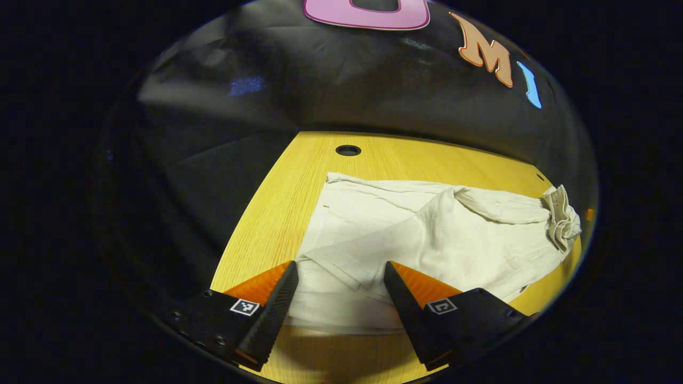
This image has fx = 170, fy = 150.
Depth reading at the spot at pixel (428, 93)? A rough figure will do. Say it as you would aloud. Thirty-one centimetres.
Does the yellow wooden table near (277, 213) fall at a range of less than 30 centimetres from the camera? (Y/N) Y.
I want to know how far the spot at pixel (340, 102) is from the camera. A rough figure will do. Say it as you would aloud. Thirty-four centimetres.
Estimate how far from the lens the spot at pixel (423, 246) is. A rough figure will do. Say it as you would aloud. Sixteen centimetres.
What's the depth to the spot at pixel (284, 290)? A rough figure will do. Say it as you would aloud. Ten centimetres.
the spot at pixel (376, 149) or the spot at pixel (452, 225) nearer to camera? The spot at pixel (452, 225).
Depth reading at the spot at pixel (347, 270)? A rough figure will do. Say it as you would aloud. Fourteen centimetres.
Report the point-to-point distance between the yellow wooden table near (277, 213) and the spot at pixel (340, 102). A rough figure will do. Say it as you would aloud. Thirty-one centimetres.
